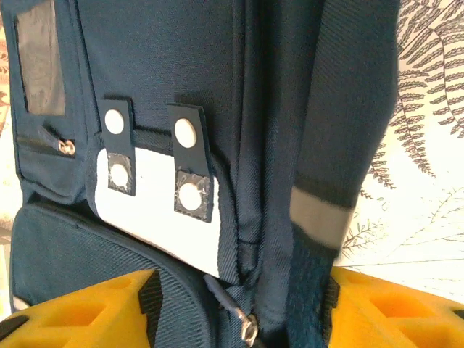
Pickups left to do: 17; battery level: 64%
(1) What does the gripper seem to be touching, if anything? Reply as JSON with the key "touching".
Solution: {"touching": "dark navy fabric item"}
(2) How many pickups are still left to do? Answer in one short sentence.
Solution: There are 17 pickups left to do.
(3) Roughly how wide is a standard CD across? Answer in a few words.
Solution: About 12 centimetres
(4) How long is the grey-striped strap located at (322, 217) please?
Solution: 0.8 inches
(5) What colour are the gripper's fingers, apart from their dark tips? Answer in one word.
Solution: Orange
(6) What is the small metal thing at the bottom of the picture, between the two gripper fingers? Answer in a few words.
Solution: A zipper pull
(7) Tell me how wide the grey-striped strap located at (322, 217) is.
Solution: 0.5 inches
